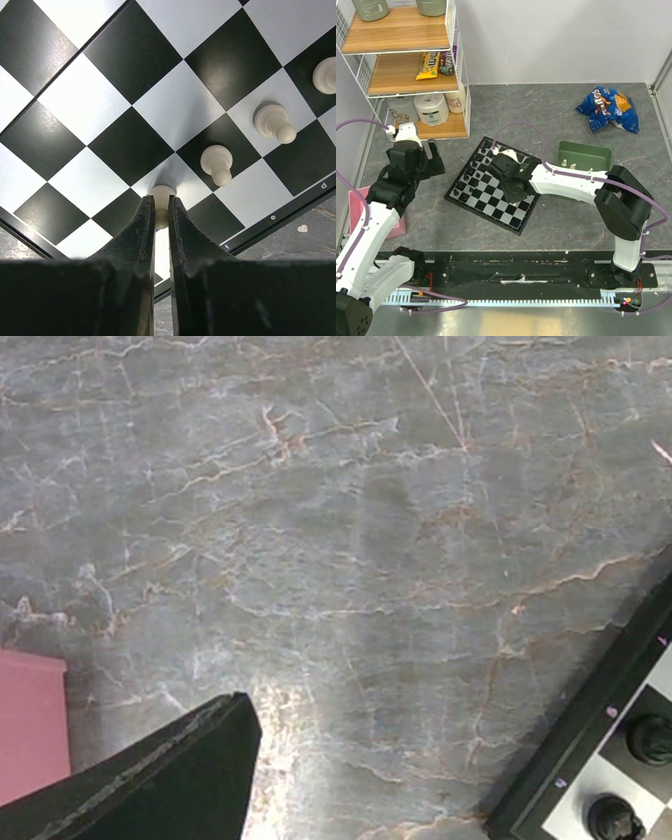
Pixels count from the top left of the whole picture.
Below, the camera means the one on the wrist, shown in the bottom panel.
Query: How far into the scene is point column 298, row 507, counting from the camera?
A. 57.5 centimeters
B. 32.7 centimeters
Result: B
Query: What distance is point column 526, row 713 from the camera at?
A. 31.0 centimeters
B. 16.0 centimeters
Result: A
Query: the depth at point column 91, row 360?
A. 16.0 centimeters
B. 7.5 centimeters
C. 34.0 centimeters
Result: C
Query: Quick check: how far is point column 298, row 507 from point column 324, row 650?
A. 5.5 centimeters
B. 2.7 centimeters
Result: A
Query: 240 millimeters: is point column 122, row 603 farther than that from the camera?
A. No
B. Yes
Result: B
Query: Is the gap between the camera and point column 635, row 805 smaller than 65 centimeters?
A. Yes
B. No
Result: A
